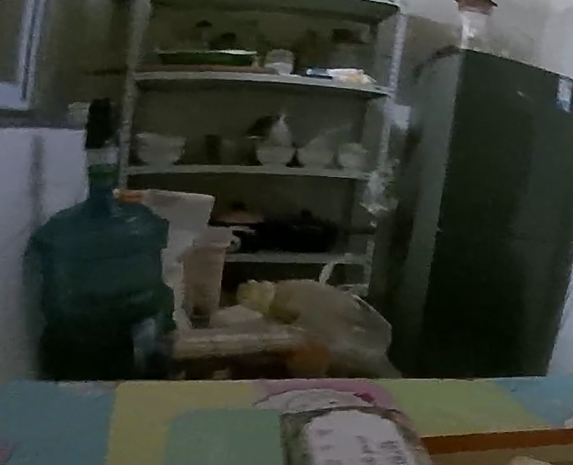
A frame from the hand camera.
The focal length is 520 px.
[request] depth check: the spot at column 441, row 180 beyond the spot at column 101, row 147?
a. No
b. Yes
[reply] b. Yes
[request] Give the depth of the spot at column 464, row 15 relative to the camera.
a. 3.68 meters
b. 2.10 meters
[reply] b. 2.10 meters
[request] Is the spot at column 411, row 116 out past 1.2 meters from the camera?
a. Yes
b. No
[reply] a. Yes
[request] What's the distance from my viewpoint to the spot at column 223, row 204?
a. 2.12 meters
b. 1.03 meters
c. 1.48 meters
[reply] a. 2.12 meters
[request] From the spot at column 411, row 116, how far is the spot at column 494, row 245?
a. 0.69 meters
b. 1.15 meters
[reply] a. 0.69 meters
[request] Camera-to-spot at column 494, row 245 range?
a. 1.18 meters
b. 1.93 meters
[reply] b. 1.93 meters
